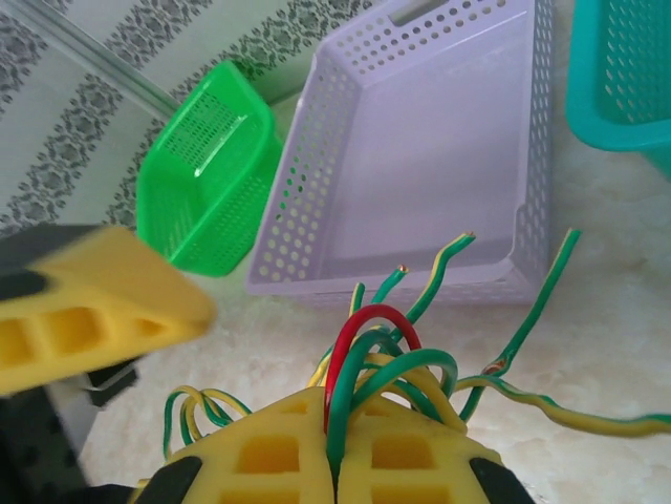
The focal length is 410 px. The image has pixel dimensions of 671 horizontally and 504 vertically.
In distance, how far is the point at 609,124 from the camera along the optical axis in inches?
7.68

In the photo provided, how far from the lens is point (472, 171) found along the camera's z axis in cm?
36.9

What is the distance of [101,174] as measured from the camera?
0.76 metres

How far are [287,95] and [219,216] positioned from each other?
0.35 m

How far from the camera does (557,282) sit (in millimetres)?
282

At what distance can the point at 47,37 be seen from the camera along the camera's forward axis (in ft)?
2.32

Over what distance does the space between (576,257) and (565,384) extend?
86 millimetres

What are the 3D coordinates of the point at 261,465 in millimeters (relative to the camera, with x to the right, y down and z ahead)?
(-13, 36, 71)

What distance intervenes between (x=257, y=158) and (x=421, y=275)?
0.882ft

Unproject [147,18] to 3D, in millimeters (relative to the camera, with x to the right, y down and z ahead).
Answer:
(-306, -387, 663)

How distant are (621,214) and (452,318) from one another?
0.14 metres

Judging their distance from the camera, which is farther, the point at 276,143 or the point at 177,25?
the point at 177,25

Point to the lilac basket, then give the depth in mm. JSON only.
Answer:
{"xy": [419, 158], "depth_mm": 422}

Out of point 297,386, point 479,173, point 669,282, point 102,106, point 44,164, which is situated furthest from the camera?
point 102,106

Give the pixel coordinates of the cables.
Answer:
(383,356)

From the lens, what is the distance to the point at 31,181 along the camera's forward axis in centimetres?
67.9

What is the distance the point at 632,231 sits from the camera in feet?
0.87

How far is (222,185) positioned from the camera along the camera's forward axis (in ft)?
2.33

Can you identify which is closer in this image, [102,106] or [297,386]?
[297,386]
